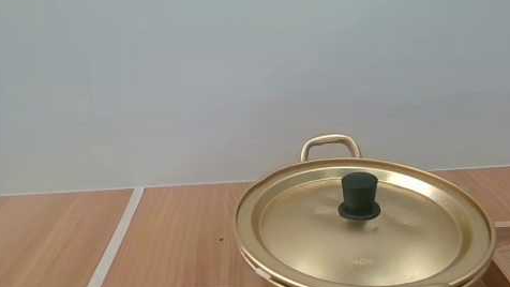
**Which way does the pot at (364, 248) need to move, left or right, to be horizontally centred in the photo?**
Left

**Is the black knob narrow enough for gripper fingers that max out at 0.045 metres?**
Yes

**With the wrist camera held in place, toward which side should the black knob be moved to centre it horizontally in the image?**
Left

